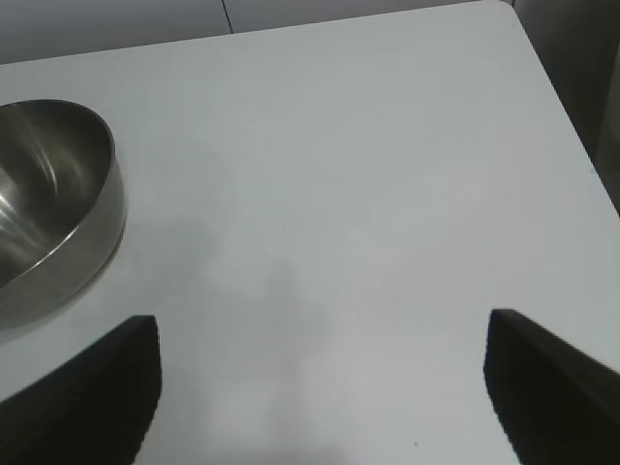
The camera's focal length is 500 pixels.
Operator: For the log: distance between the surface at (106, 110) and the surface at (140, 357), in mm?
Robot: approximately 529 mm
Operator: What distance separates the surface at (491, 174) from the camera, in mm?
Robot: approximately 440 mm
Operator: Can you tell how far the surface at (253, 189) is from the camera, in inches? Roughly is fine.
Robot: approximately 18 in
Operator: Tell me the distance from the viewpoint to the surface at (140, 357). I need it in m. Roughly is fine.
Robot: approximately 0.11 m
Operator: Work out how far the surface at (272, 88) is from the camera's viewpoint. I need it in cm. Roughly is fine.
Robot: approximately 56 cm
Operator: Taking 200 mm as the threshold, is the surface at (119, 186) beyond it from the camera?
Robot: yes
